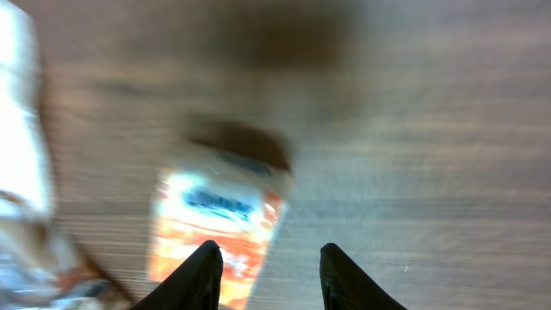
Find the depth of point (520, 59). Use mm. About 100 millimeters
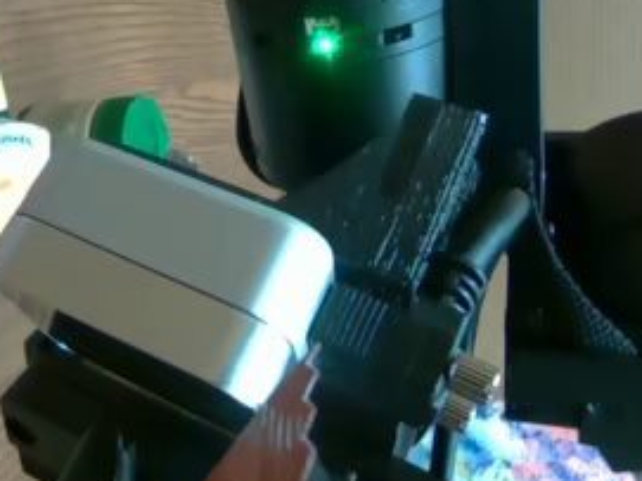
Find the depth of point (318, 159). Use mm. About 181 millimeters
